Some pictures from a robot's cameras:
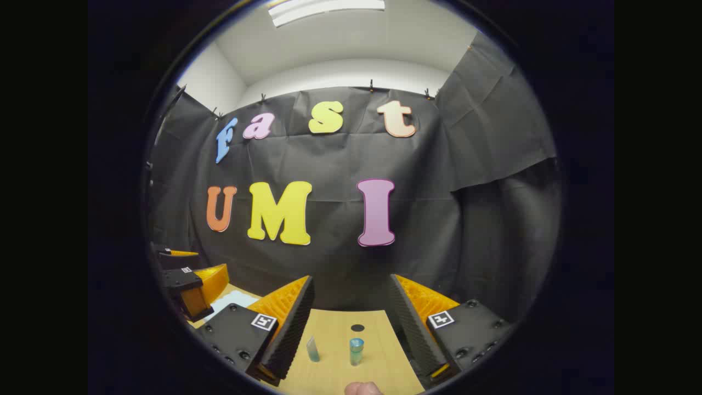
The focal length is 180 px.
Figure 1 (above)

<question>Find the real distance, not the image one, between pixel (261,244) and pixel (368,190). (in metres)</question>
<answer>0.665 metres</answer>
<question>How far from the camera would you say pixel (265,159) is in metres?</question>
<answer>0.950 metres</answer>
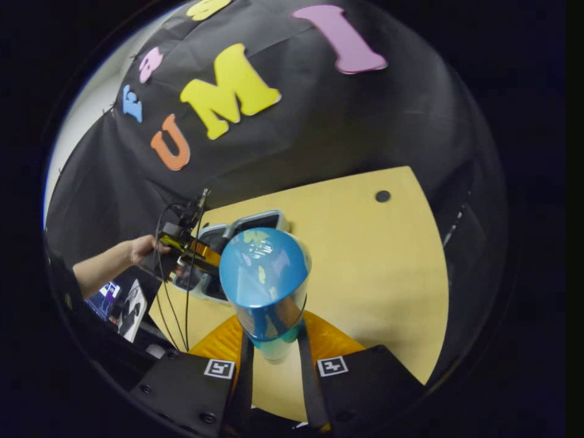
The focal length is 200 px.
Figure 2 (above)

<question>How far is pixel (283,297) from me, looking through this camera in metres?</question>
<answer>0.059 metres</answer>
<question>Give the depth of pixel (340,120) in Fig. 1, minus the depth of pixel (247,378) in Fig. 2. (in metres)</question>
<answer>0.873 metres</answer>
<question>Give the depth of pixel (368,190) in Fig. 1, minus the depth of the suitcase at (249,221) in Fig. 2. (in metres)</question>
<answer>0.179 metres</answer>
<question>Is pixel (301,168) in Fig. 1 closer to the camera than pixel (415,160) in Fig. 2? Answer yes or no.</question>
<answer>no</answer>
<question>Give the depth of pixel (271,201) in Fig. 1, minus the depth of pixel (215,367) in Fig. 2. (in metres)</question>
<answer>0.856 metres</answer>
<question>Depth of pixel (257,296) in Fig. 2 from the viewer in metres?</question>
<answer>0.059 metres</answer>
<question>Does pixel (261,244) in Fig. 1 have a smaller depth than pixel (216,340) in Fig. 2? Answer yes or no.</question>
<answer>no</answer>
